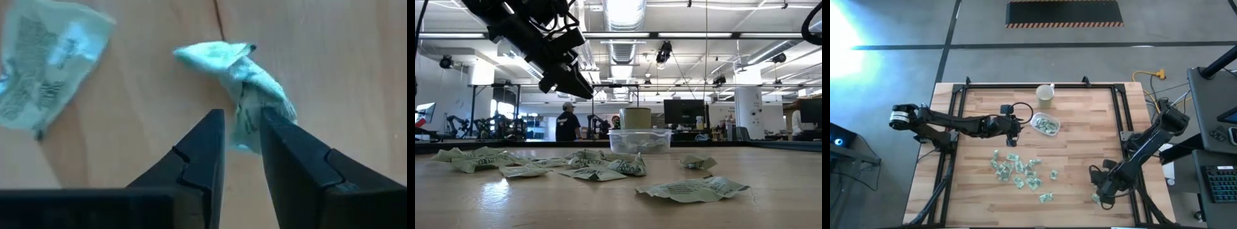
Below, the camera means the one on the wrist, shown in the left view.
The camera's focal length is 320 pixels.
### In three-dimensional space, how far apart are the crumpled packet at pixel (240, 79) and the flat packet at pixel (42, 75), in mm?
69 mm

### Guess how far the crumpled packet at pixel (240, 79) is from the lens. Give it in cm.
10.6 cm

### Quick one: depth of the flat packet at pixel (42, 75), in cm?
11.0 cm

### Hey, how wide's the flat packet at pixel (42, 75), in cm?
2.9 cm

